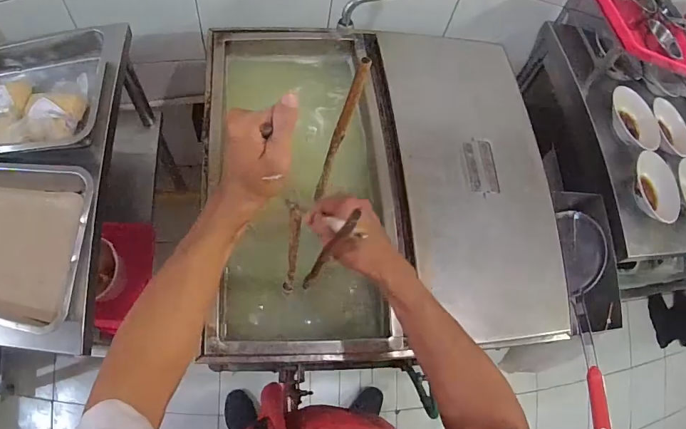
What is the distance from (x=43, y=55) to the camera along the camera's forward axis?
2.202 ft

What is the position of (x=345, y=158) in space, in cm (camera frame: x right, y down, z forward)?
(0.6, -10.0, 78.7)

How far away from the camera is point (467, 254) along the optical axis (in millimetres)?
707

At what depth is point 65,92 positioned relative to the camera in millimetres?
640

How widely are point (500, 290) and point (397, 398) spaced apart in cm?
84.9

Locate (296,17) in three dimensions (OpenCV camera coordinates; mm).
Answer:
(-82, -426, 884)

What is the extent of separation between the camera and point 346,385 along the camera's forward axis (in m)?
1.382

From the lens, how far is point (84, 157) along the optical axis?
636 mm

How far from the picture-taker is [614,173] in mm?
806

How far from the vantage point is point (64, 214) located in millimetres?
609

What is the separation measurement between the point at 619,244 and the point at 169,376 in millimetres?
868

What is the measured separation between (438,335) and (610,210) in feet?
2.045

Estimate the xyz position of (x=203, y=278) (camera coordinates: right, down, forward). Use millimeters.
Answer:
(-125, 58, 380)

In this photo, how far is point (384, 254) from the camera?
1.652 ft

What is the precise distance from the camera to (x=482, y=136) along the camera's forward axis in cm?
77.8
